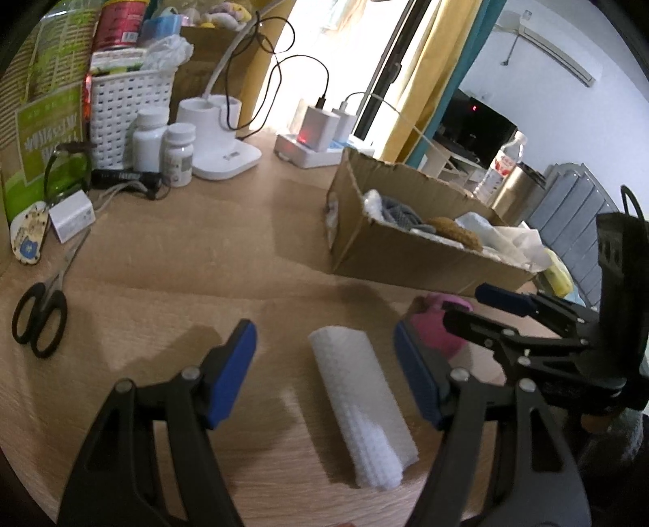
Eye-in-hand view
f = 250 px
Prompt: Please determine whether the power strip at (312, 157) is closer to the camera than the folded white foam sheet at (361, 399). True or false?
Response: False

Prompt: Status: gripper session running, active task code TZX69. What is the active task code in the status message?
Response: The active task code is TZX69.

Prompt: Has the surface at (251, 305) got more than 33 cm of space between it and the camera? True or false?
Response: False

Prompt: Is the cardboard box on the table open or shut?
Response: The cardboard box is open at the top, with things inside it.

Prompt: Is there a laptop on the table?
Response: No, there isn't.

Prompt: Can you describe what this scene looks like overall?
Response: A wooden tabletop is cluttered with household items, including black-handled scissors, small white bottles, a white basket, plugged-in chargers and a cardboard box. A white textured roll or folded piece lies near the front, between black gripper parts with blue pads. A bright window with yellow and teal curtains is behind the table, and more of the room shows to the right.

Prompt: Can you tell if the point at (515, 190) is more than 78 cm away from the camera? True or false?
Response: False

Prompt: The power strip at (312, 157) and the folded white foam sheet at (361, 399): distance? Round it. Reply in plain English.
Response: About 30 cm apart.

